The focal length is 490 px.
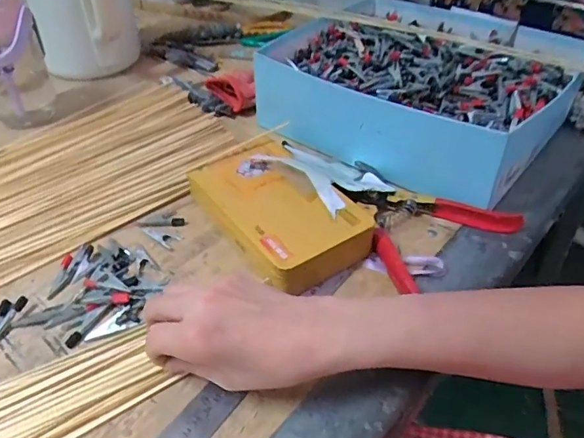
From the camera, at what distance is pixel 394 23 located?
64.9 cm

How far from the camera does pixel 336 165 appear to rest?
0.549 metres

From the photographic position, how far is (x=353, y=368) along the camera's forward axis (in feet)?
1.067

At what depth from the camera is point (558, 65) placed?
584 millimetres

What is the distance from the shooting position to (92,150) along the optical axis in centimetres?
56.9

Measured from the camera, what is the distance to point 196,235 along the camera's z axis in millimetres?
484

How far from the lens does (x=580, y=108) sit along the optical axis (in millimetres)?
629

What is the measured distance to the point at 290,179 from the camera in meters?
0.476

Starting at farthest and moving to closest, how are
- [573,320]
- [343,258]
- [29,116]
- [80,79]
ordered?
[80,79], [29,116], [343,258], [573,320]

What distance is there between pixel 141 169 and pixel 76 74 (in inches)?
11.55

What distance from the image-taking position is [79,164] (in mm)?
549

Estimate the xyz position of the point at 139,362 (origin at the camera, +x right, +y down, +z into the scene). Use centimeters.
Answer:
(-11.2, 10.6, 36.4)

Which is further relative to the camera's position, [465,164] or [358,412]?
[465,164]

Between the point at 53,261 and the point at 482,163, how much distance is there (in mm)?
411

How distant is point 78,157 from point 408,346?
42.1cm

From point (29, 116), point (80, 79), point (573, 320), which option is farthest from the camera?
point (80, 79)

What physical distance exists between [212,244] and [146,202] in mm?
99

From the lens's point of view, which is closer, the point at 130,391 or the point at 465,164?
the point at 130,391

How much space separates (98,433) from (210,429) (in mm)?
76

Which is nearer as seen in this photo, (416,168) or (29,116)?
(416,168)

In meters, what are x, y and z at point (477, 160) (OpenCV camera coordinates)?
(0.176, -0.055, 0.469)

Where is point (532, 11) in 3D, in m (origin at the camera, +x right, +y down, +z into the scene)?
(0.367, -0.317, 0.751)

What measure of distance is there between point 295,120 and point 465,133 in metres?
0.198
